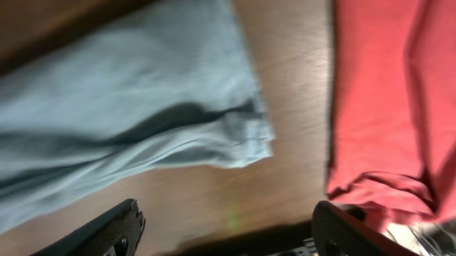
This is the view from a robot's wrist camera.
If the camera pans steadily, which direction, right or left, makes the red garment at x=393, y=173 drop out of view soonest?
Left

Which half of the frame is the worse place to drop a tool that must not touch the part of the fabric at x=138, y=102, right or left?
Left

If the image were rotated a full 360 degrees, which side would the fabric at x=138, y=102 be on, right or left?
Left

If you read the photo like a line of English text, does the red garment at x=393, y=173 come after or before the middle?
After

